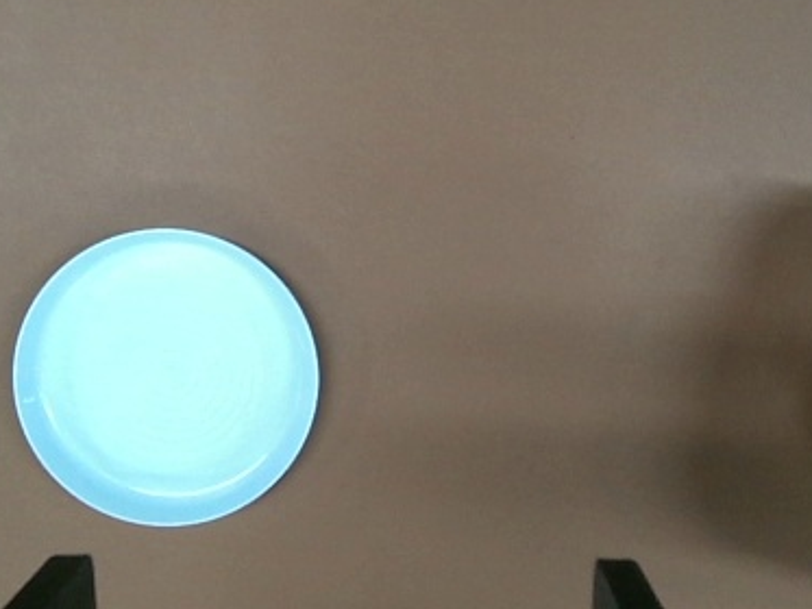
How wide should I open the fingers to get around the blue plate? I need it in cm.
18.6cm
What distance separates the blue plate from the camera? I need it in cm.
53.2cm
